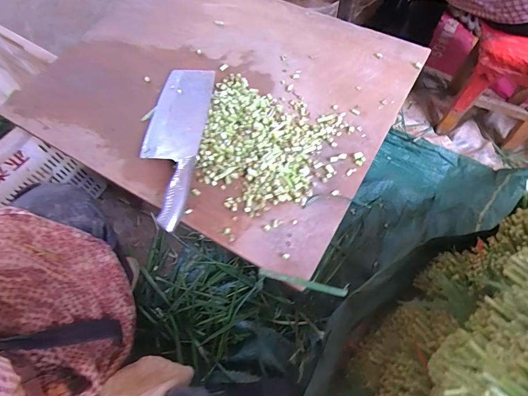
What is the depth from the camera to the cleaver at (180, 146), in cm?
48.7
